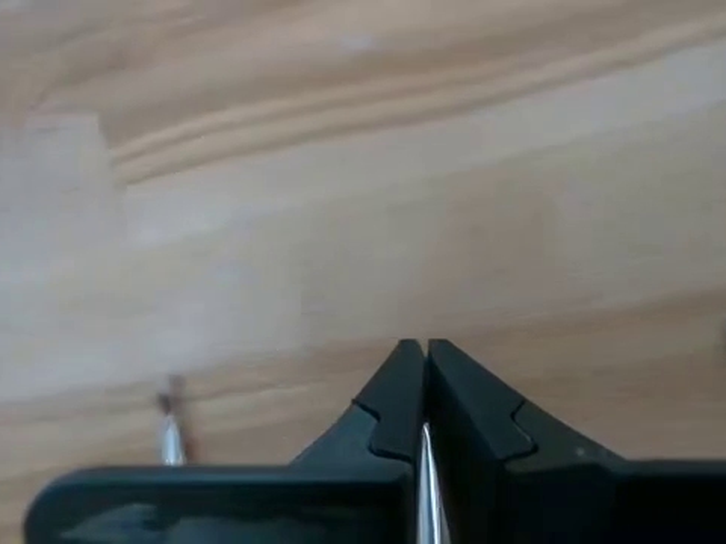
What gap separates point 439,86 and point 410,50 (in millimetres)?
11

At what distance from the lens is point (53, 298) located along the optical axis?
0.477 feet

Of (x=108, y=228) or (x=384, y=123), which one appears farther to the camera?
(x=108, y=228)

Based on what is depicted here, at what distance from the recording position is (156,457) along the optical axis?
14.2 centimetres

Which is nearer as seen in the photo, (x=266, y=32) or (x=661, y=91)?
(x=661, y=91)

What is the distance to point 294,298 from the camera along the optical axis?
0.126m

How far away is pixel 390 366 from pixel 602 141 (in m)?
0.068

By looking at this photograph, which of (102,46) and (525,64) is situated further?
(102,46)

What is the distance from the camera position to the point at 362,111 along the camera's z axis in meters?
0.117

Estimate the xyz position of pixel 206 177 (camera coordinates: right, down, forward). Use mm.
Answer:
(-41, -25, 129)

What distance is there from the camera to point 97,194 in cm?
13.8

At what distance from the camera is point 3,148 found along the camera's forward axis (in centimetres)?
14.5

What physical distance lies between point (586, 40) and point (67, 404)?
0.169 metres

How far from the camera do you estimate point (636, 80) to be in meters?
0.102

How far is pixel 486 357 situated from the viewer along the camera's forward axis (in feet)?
0.379

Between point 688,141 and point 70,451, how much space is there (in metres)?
0.184

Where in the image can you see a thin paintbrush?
(422,482)

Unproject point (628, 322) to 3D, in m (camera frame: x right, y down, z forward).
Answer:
(0.059, 0.011, 0.107)
